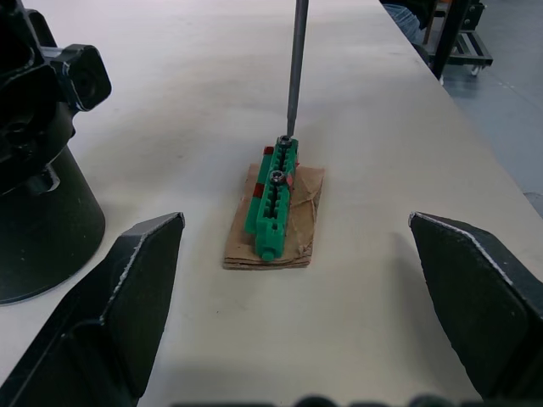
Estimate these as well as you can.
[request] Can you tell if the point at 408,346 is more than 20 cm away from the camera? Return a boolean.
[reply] false
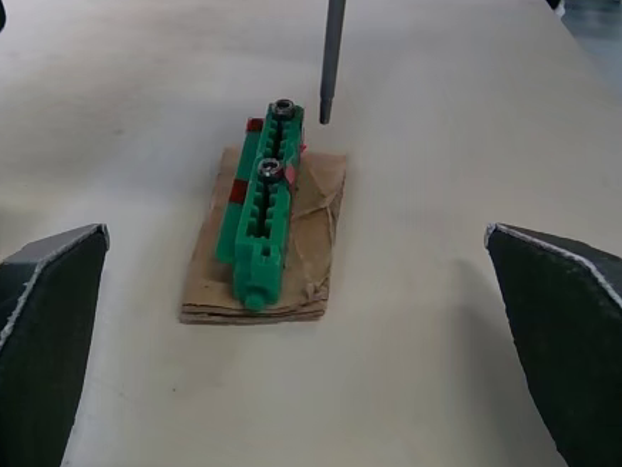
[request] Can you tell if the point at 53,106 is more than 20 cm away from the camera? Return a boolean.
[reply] false
